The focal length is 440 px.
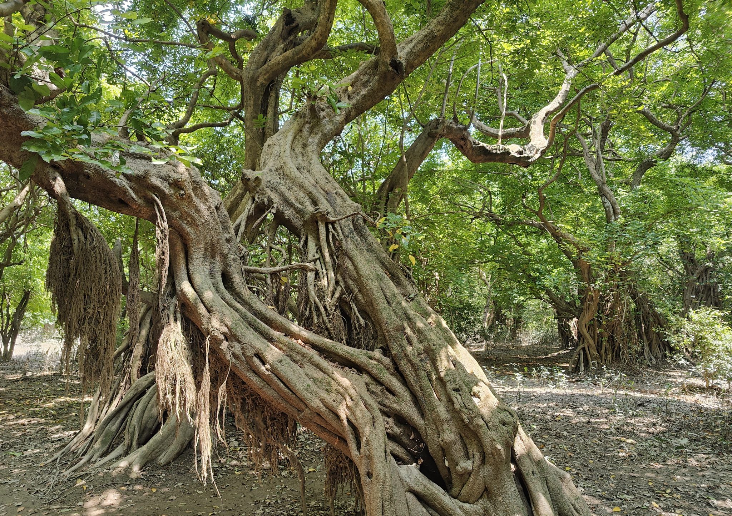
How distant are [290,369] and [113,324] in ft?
4.18

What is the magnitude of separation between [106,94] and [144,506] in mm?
8261

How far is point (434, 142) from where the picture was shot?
19.3 feet

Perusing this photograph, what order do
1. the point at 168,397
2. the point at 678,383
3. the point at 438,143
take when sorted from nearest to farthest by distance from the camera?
the point at 168,397 → the point at 678,383 → the point at 438,143

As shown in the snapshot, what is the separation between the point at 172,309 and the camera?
10.1 ft

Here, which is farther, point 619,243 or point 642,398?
point 619,243

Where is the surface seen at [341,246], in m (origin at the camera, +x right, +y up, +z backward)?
(-0.22, 0.10, -3.92)

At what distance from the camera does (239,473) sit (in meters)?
5.17

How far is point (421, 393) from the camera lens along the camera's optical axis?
127 inches

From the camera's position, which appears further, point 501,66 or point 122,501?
point 501,66

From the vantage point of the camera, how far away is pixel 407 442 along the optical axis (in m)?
3.22

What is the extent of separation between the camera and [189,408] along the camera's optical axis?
9.64 ft

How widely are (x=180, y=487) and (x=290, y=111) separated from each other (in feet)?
15.7

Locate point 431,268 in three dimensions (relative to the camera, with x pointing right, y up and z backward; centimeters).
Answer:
(127, -20, -842)

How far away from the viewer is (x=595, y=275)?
10523 millimetres

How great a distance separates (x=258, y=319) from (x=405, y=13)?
502cm

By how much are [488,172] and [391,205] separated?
17.4 feet

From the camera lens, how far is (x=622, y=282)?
9781mm

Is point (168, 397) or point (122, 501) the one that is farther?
point (122, 501)

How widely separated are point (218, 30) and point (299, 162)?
331 cm

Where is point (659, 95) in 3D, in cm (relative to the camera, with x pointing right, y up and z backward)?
(677, 375, -1008)

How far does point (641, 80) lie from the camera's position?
969 centimetres

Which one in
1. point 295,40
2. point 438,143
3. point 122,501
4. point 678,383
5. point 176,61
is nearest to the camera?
point 122,501
